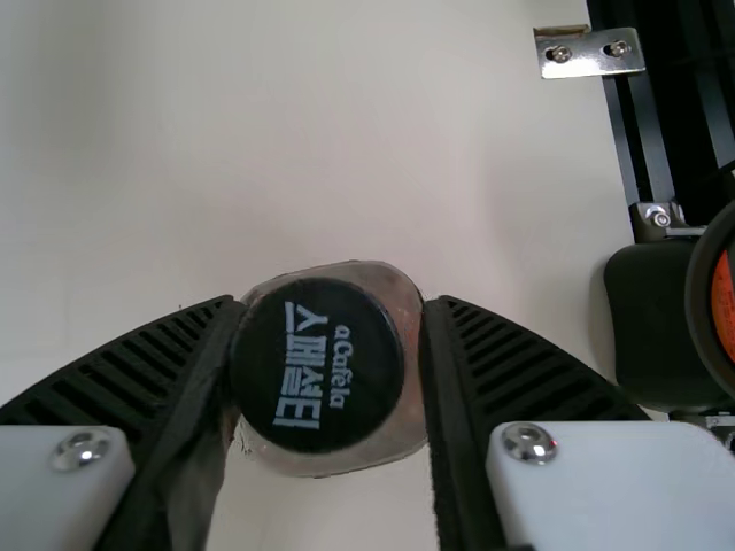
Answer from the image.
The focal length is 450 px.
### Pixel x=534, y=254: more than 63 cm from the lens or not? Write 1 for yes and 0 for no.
0

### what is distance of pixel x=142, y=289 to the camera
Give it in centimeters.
~26.5 cm.

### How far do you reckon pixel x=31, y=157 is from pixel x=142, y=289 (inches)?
~4.6 in.

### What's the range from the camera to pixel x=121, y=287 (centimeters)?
~26.6 cm.

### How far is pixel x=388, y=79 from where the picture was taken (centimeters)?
~29.2 cm.

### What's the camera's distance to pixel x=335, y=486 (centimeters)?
~24.4 cm.

